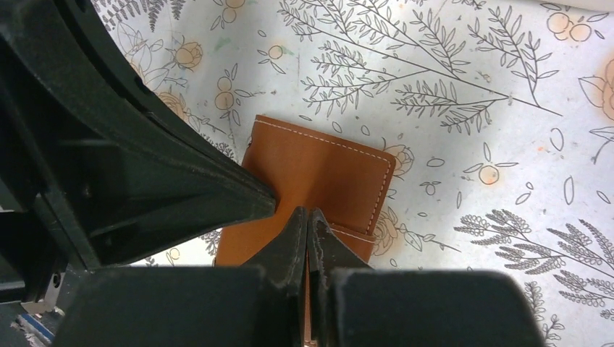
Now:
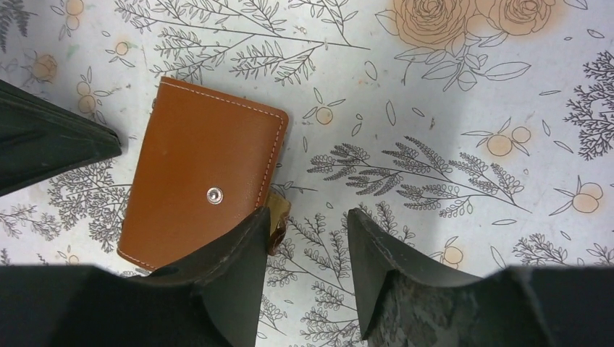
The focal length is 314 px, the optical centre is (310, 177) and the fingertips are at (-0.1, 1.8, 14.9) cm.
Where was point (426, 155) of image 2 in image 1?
[600, 246]
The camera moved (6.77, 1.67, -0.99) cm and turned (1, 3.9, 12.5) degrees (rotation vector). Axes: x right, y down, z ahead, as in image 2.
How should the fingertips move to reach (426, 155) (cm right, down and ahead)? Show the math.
Match in image 1: (600, 246)
Lens distortion: small
Without the rotation = (600, 246) rotated by (-1, -3.9, -12.5) degrees = (571, 189)
Disparity in x = 571 - 426 = 145 px
Pixels from centre = 571 - 310 = 261 px
Depth = (focal length * move right - pixels from centre * move ahead) / disparity = (314 * 6.77 - 261 * (-0.99)) / 145 = (2125.78 - (-258.39)) / 145 = 2384.17 / 145 = 16.4 cm
Right of the camera = (x - centre x) * depth / focal length = (426 - 310) * 16.4 / 314 = 6.1 cm
Down from the camera = (y - centre y) * depth / focal length = (155 - 177) * 16.4 / 314 = -1.1 cm
From the fingertips = (right, down, depth) - fingertips = (6.1, -1.1, 16.4) - (-0.1, 1.8, 14.9) = (6.2, -2.9, 1.5) cm
Would closing now pinch that exact spot? no
